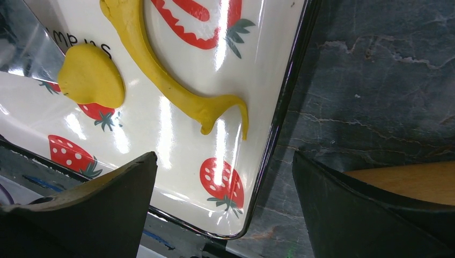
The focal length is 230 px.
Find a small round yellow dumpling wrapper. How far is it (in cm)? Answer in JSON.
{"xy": [90, 80], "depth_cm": 17.5}
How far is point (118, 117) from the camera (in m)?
0.197
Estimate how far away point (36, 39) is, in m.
0.165
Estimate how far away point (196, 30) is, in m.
0.123
